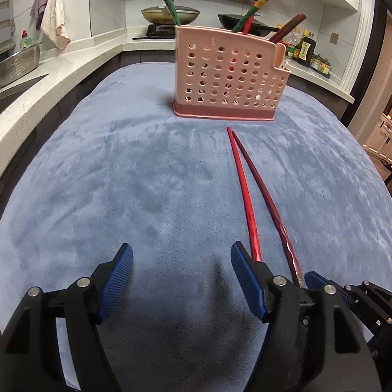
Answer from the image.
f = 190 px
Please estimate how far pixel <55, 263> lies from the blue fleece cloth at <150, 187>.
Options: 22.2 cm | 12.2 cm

12.2 cm

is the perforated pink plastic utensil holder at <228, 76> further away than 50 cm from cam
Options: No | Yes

No

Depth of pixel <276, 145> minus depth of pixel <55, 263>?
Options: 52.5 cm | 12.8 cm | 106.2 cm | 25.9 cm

12.8 cm

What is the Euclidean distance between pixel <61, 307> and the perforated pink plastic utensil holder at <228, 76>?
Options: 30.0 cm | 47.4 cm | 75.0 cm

30.0 cm

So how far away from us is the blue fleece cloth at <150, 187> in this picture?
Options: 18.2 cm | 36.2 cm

18.2 cm

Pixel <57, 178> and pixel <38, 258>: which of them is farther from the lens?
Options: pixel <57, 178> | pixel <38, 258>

pixel <57, 178>

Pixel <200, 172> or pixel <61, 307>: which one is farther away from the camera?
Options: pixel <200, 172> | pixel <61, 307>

pixel <200, 172>

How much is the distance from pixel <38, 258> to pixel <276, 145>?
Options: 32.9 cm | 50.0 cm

32.9 cm

